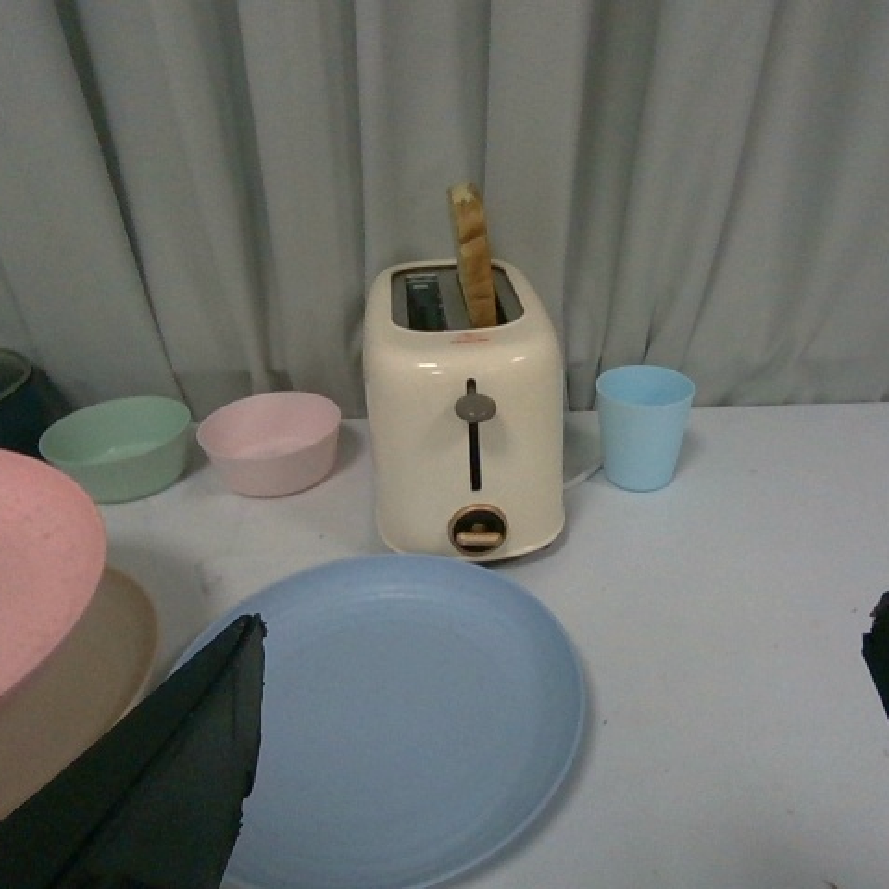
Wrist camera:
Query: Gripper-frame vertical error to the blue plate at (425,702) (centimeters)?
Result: The gripper should go 25.6 centimeters down.
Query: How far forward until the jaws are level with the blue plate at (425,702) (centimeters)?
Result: 21.0 centimeters ahead.
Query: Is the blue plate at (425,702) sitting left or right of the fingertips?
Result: Left, no doubt.
